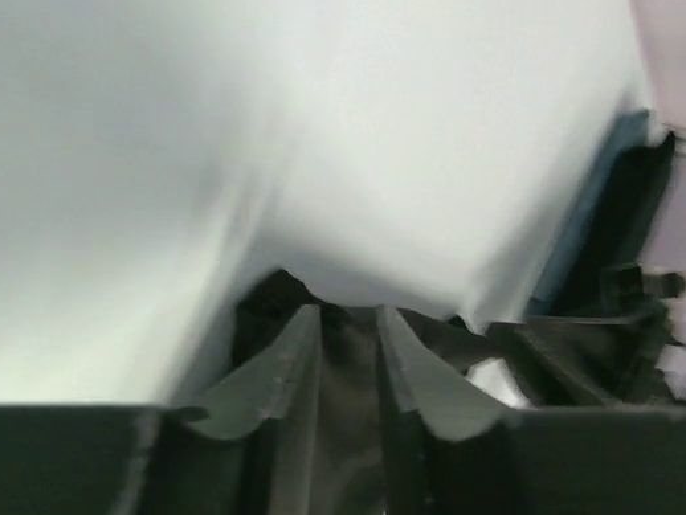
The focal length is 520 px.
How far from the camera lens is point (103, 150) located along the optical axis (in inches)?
5.01

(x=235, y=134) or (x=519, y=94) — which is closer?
(x=235, y=134)

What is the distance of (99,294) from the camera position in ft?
0.471

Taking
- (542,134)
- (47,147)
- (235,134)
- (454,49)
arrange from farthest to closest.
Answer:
(542,134)
(454,49)
(235,134)
(47,147)

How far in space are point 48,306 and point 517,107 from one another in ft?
0.849

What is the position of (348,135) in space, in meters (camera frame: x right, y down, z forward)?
(0.002, -0.046, 0.194)

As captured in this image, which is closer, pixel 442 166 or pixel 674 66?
pixel 442 166

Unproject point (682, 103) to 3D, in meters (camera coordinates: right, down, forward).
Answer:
(0.394, -0.178, 0.585)

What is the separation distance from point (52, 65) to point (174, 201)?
4.8cm

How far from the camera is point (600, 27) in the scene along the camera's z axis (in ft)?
1.121

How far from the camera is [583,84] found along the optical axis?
361 mm

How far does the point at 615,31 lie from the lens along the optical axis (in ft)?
1.194

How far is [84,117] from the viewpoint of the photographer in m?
0.120

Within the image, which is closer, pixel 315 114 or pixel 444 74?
pixel 315 114

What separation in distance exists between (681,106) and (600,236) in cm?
26.1

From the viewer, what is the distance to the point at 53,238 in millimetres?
127

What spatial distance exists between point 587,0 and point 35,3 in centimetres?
31.1

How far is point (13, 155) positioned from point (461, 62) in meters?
0.185

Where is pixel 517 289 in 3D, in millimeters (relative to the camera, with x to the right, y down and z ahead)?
(155, 27, 459)

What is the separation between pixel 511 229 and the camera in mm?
377

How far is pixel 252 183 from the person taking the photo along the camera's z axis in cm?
16.9

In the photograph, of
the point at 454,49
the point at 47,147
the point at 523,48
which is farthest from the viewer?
the point at 523,48

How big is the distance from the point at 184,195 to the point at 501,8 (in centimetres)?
17.7
